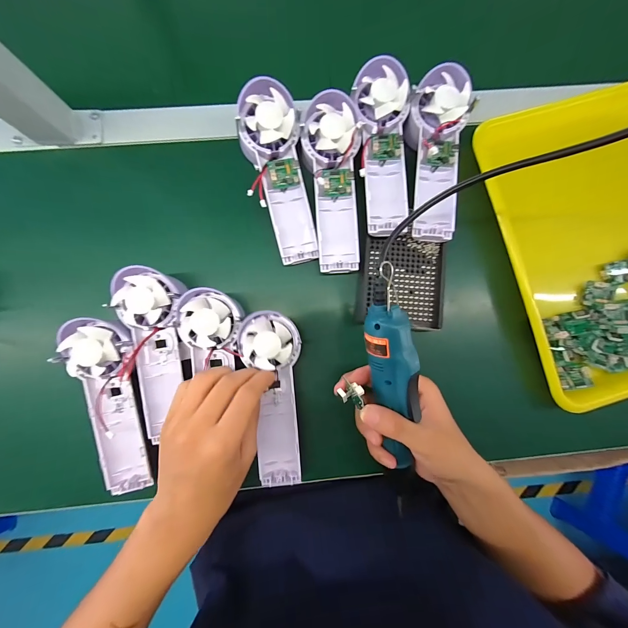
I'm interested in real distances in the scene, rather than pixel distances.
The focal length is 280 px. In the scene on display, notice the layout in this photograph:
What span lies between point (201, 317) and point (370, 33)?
2.675ft

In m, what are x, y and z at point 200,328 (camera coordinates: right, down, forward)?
(-0.110, 0.014, 0.276)

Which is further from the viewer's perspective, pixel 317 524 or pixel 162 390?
pixel 317 524

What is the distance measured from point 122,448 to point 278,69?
0.823 metres

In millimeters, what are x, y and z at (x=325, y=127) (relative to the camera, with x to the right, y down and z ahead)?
(12, -188, 287)

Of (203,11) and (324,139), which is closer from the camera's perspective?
(324,139)

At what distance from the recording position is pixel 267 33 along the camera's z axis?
0.627 meters

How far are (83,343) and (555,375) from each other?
19.08 inches

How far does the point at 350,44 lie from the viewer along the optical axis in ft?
2.217

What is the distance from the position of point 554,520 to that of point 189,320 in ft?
4.622

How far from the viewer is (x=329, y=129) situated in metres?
0.287

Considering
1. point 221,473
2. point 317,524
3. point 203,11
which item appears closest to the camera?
point 221,473

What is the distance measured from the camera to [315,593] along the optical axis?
293 mm

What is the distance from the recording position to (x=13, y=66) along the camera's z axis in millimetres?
260

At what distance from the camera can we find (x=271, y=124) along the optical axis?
0.282m

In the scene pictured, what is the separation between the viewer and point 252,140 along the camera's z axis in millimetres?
298

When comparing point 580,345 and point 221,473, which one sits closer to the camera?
point 221,473

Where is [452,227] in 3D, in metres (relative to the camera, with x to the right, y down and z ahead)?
(0.143, -0.089, 0.293)

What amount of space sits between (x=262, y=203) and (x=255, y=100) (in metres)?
0.095

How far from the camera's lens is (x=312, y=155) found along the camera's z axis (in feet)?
0.989

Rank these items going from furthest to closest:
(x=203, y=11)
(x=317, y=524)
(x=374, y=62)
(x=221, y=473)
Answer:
(x=203, y=11) → (x=317, y=524) → (x=374, y=62) → (x=221, y=473)

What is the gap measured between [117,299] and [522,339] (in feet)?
1.410

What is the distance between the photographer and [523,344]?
322 millimetres
